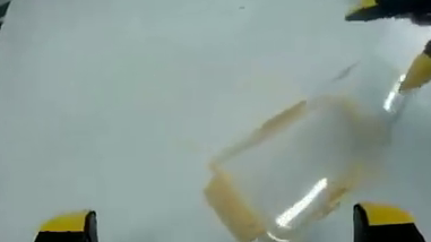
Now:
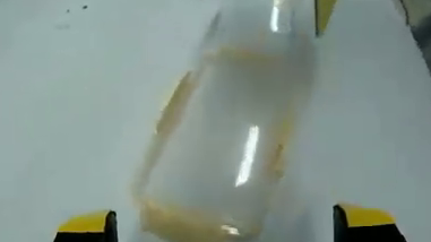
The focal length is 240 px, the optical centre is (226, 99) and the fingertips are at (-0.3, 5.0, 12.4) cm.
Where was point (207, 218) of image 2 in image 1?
[257, 210]
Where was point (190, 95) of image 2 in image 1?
[299, 118]
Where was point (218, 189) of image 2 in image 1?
[281, 195]
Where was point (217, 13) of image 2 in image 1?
[348, 69]
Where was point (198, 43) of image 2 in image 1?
[325, 83]
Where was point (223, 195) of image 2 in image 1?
[281, 201]
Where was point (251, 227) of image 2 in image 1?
[287, 237]
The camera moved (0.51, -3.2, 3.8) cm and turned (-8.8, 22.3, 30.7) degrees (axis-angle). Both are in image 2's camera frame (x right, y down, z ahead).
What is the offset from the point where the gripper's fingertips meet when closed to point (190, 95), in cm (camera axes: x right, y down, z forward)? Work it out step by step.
Same point in image 1: (299, 118)
Lens distortion: small
With the camera's turn undone = (299, 118) rotated by (8.8, -22.3, -30.7) degrees = (198, 68)
Disparity in y = 68 - 95 = -27 px
Pixels from centre = 68 - 99 = -31 px
Depth = (focal length * move down - pixels from centre * move ahead) / disparity = (240 * (-3.2) - (-31) * 3.8) / (-27) = (-768 - (-117.8)) / (-27) = -650.2 / (-27) = 24.1 cm
Right of the camera = (x - centre x) * depth / focal length = (190 - 226) * 24.1 / 240 = -3.6 cm
Down from the camera = (y - centre y) * depth / focal length = (95 - 99) * 24.1 / 240 = -0.4 cm
Offset = (right, down, depth) - fingertips = (-3.6, -0.4, 24.1) - (-0.3, 5.0, 12.4) = (-3.3, -5.4, 11.7) cm
Between the fingers? no
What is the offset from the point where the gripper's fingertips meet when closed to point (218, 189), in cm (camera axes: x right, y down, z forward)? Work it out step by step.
Same point in image 1: (281, 195)
Lens distortion: small
With the camera's turn undone = (281, 195) rotated by (8.8, -22.3, -30.7) degrees = (219, 138)
Disparity in y = 138 - 189 = -51 px
Pixels from centre = 138 - 99 = 39 px
Depth = (focal length * move down - pixels from centre * move ahead) / disparity = (240 * (-3.2) - 39 * 3.8) / (-51) = (-768 - 148.2) / (-51) = -916.2 / (-51) = 18.0 cm
Right of the camera ≈ -0.6 cm
Down from the camera ≈ 7.1 cm
Offset = (right, down, depth) - fingertips = (-0.6, 7.1, 18.0) - (-0.3, 5.0, 12.4) = (-0.3, 2.1, 5.6) cm
Between the fingers? no
